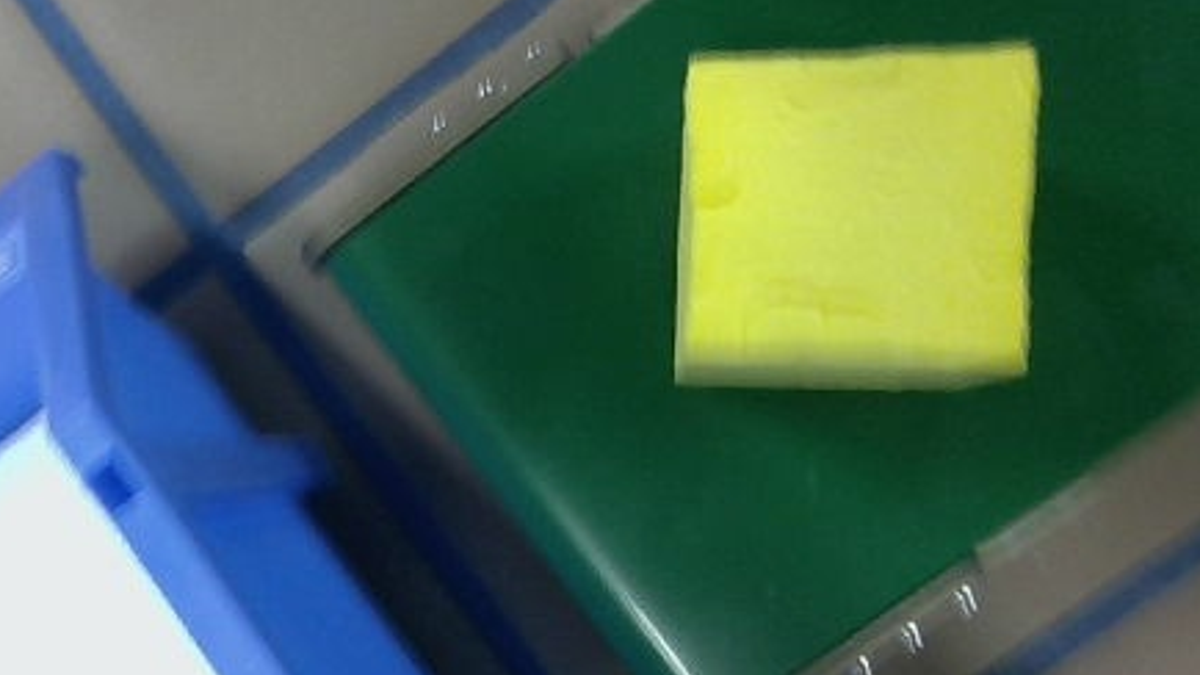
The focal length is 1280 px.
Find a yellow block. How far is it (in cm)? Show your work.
Position in the image: (855, 186)
Opposite edges: (681, 215), (1029, 215)
Size in the image = 1029 - 681 = 348 px
True size ≈ 6.4 cm
Depth = focal length · true size / size in the image = 1280 · 6.4 / 348 = 23.5 cm
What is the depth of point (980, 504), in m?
0.29
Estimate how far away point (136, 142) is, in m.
0.39
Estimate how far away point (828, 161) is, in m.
0.24
